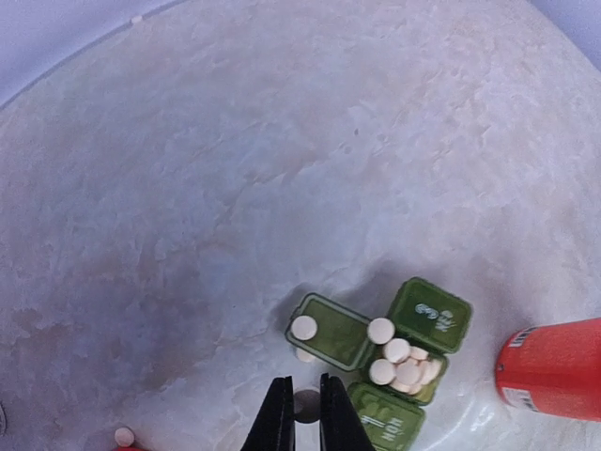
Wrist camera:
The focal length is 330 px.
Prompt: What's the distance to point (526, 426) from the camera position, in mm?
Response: 156

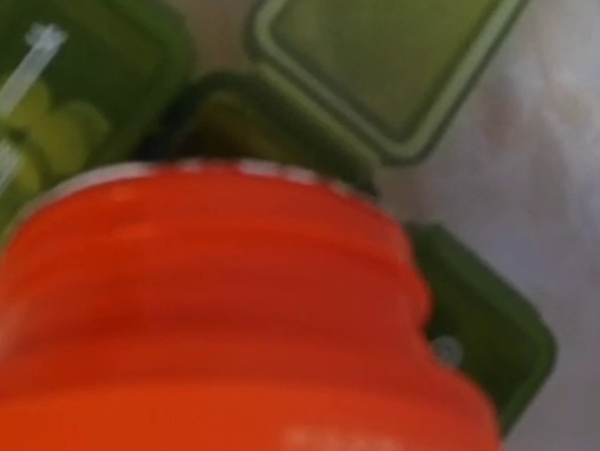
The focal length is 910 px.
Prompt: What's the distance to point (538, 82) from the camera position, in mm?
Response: 139

